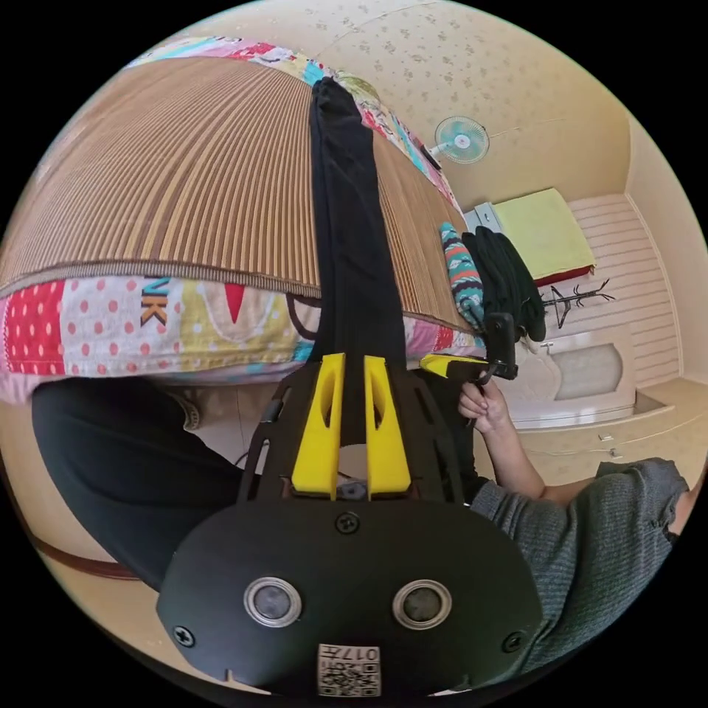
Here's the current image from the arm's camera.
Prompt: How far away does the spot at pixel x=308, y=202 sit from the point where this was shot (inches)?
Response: Roughly 10.6 inches.

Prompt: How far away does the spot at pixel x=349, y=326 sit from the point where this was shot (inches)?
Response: Roughly 11.7 inches.

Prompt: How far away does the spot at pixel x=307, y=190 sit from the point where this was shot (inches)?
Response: Roughly 10.6 inches.

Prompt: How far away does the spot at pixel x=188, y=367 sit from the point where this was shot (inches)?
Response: Roughly 7.1 inches.

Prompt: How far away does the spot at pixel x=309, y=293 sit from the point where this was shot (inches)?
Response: Roughly 10.1 inches.

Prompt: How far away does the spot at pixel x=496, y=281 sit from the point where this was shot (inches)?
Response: Roughly 23.9 inches.

